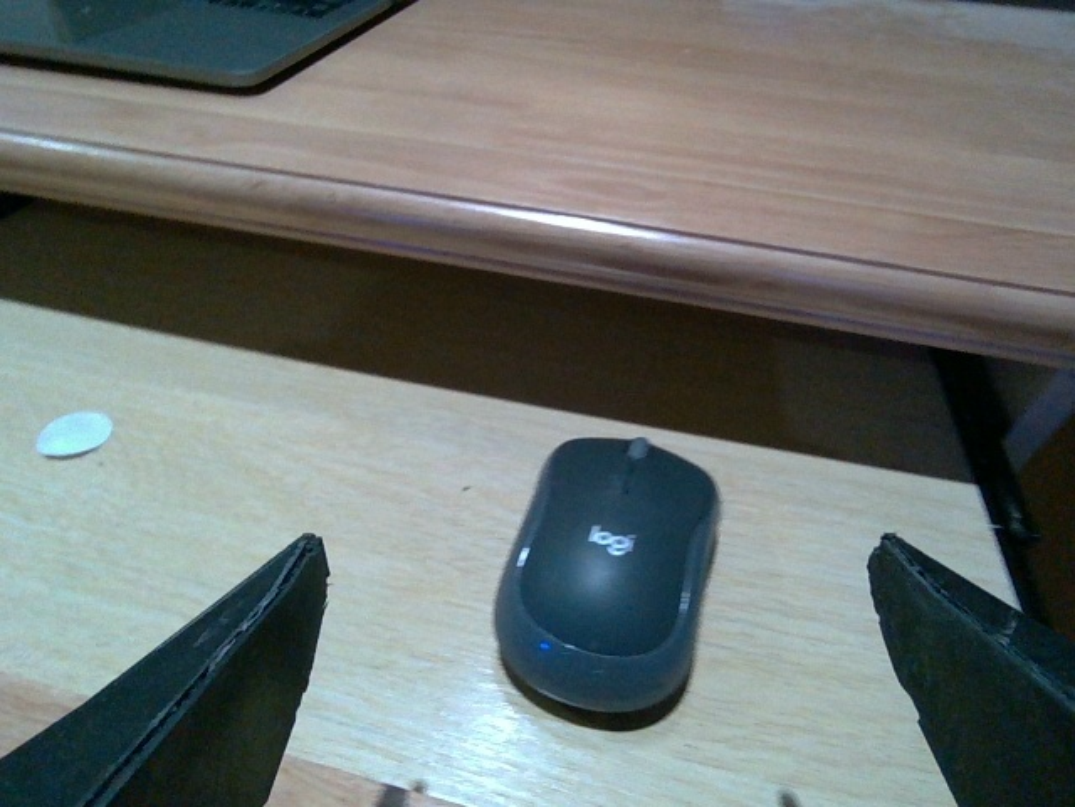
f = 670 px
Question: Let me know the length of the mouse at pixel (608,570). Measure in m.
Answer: It comes to about 0.084 metres.

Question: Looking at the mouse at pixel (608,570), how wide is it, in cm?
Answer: Somewhere near 5.5 centimetres.

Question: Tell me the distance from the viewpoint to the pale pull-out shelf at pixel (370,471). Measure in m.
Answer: About 0.242 metres from the camera.

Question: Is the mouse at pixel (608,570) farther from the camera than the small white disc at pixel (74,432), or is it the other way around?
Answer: The small white disc sits farther back.

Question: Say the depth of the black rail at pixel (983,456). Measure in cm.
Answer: The depth is 25.4 centimetres.

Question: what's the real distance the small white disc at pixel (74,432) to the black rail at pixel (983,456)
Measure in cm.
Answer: approx 34.5 centimetres

